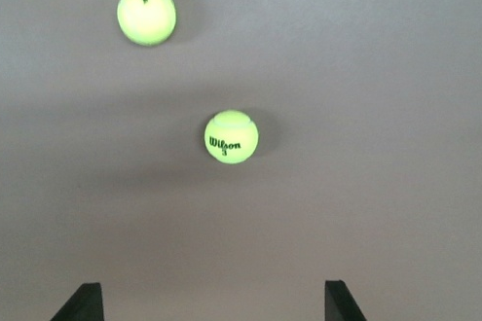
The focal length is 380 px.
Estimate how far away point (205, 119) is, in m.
0.519
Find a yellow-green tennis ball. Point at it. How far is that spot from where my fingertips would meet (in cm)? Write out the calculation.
Where the fingertips would meet: at (214, 288), depth ≈ 16.4 cm
Yellow-green tennis ball: at (146, 11), depth ≈ 42.1 cm
Forward = object depth - fingertip depth = 42.1 - 16.4 = 25.7 cm
Right of the fingertips ≈ -9.3 cm
Down from the fingertips ≈ -21.7 cm
Total distance = √(forward² + right² + down²) = √(25.7² + (-9.3)² + (-21.7)²) = 34.9 cm
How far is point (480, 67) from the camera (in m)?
0.495
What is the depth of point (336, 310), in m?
0.130
